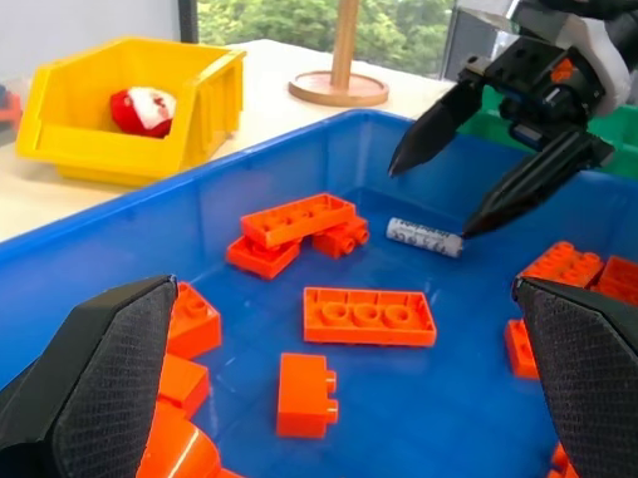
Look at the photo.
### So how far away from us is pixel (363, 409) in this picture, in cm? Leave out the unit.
20.2

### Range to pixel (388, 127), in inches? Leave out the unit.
14.1

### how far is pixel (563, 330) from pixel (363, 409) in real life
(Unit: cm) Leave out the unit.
13.1

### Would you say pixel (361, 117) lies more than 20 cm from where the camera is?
Yes.

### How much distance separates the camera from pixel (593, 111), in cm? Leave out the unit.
27.6

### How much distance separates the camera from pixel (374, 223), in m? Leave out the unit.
0.337

